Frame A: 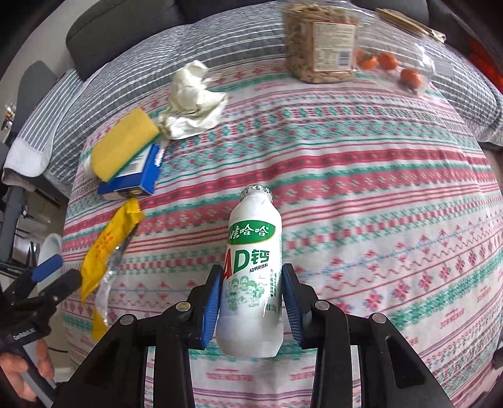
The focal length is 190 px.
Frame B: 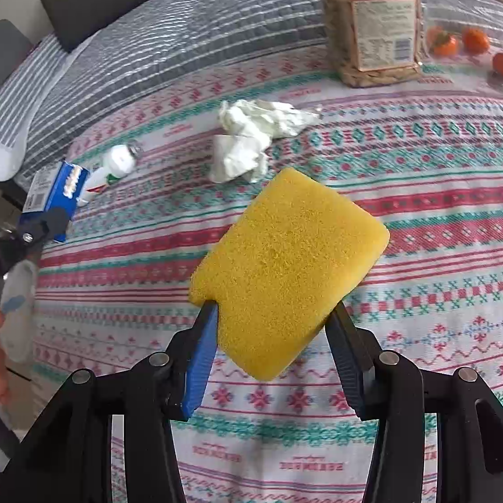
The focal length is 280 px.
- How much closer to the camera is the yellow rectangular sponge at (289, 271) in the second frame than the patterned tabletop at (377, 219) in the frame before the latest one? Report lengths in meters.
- 0.029 m
